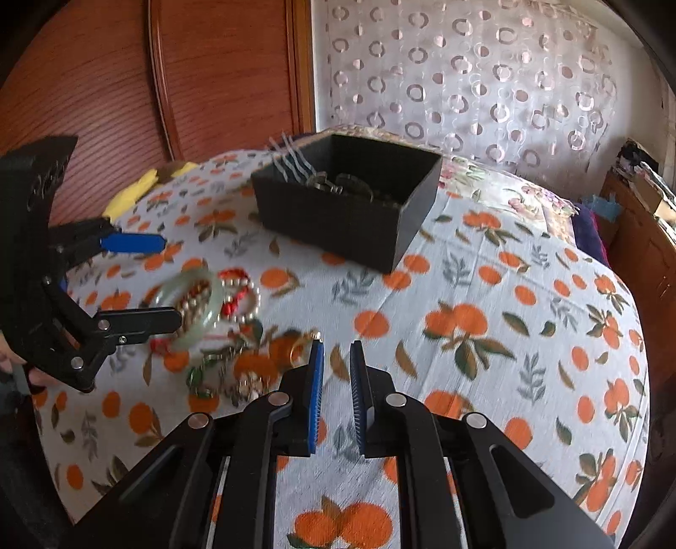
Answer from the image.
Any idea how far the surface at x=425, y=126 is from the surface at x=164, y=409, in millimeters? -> That's roughly 2144 millimeters.
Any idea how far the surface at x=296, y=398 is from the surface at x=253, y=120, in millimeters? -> That's roughly 1203 millimeters.
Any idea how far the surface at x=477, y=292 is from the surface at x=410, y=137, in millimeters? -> That's roughly 2044 millimeters.
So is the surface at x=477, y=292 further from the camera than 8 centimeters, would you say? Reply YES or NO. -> YES
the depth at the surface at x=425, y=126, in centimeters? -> I'd say 164.0 centimeters.
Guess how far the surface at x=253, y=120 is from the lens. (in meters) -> Roughly 0.939 meters.
